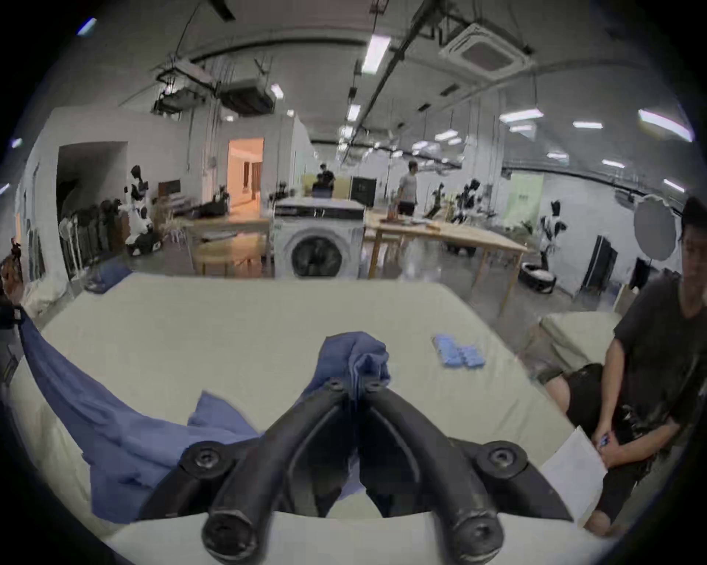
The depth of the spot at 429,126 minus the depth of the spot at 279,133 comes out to 5 feet.
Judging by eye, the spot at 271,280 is 3 feet from the camera.
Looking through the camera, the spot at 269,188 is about 18 feet away.
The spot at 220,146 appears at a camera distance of 15 feet.
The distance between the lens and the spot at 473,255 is 12 feet.
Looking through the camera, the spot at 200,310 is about 2 feet away.
